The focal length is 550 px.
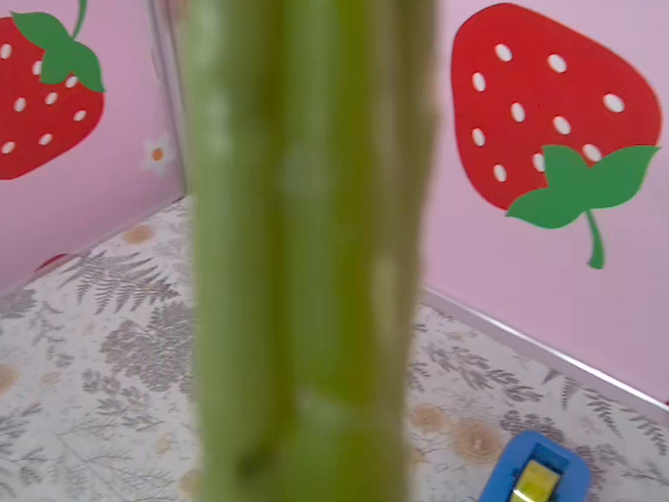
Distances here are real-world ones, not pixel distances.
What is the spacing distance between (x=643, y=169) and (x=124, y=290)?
52.0 cm

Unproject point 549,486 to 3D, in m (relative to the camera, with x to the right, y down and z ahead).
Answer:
(0.136, 0.140, 0.366)

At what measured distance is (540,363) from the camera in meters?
0.529

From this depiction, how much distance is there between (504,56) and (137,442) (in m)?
0.434

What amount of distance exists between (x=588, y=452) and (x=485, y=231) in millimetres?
200

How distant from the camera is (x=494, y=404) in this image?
0.492 m

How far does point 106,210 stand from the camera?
752 millimetres

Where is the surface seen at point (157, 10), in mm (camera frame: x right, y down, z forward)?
(-232, -293, 692)

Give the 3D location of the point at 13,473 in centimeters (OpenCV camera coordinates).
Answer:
(-26.5, 17.0, 44.2)

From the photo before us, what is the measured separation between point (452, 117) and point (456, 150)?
0.030 meters

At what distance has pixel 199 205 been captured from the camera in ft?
0.227

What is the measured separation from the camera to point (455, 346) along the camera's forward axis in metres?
0.544

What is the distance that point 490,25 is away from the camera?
46.4cm

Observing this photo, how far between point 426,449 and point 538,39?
0.320 metres

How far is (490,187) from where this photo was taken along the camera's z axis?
53.1cm

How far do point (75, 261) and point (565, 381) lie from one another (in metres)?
0.554

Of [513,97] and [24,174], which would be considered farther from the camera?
[24,174]

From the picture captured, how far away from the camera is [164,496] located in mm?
428

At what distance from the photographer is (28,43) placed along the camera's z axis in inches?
23.55
